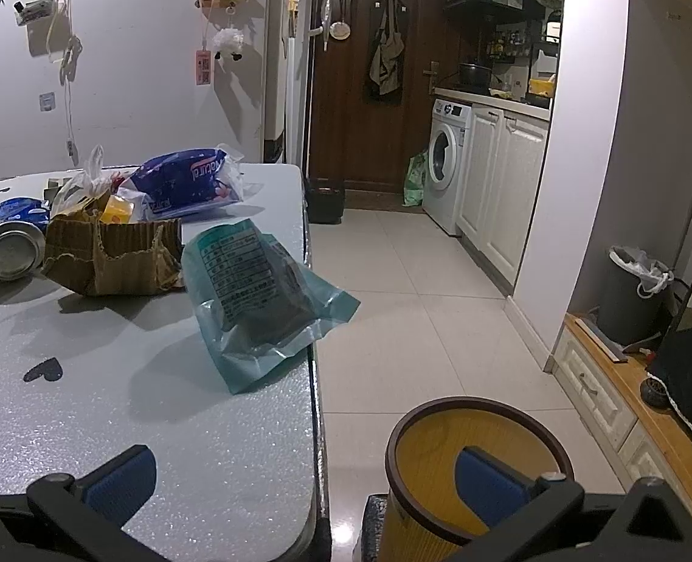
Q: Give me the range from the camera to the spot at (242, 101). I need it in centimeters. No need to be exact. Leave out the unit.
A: 119
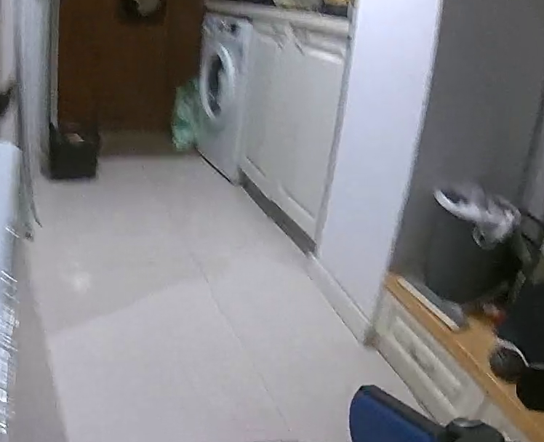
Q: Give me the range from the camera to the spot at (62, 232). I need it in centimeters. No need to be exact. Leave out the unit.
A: 204
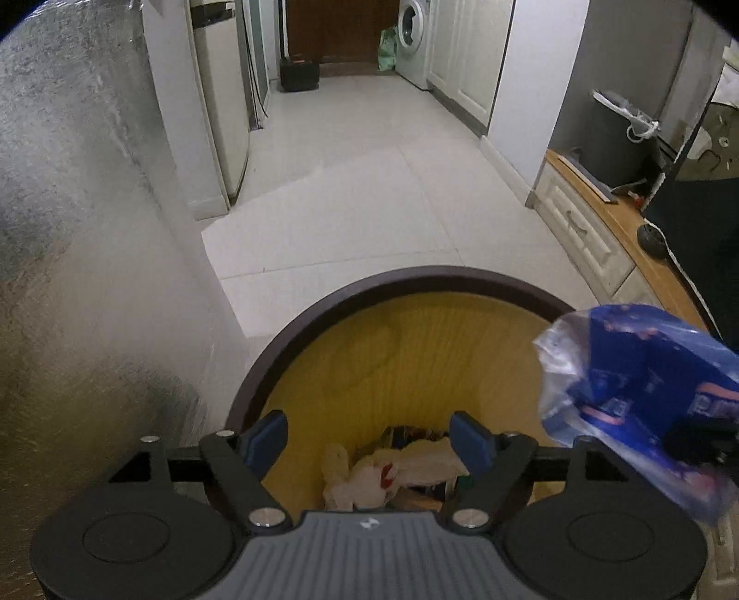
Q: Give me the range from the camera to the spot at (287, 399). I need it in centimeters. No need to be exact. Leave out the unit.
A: 20
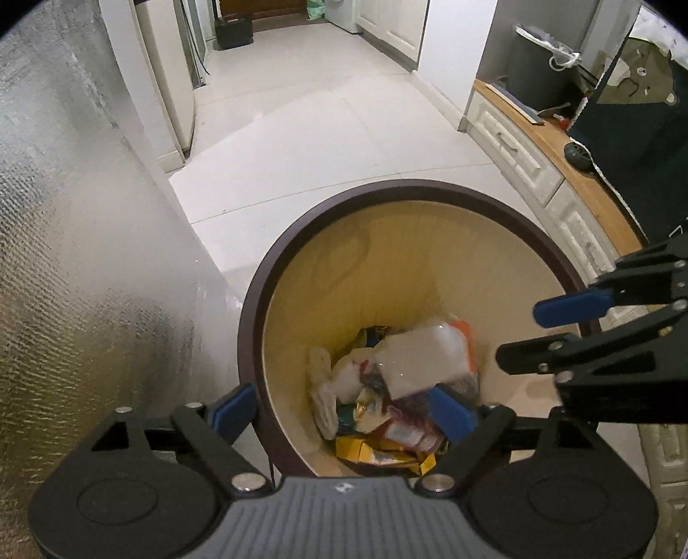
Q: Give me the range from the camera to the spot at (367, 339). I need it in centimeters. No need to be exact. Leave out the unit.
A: 40
